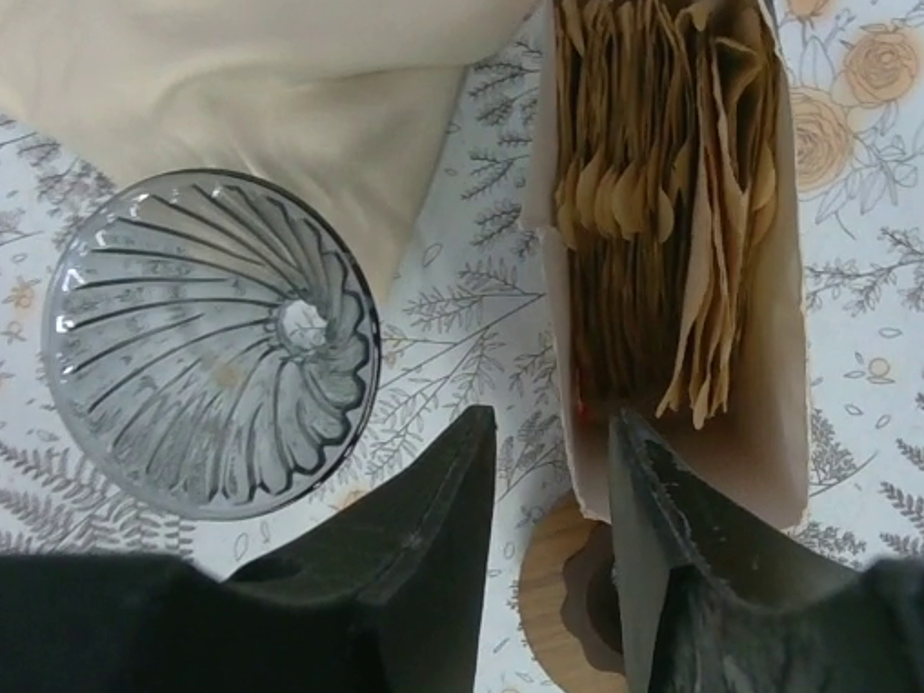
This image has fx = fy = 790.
Q: The box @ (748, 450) sits on which side of the fingers, left or right? Answer in a sentence.
A: In the photo, the box is found to the right of the gripper.
Q: In gripper-forward terms, how far away is the box from the tips? Answer in a sentence.
A: Along the gripper's pointing direction, the box lies ahead of the fingertips by 25 mm.
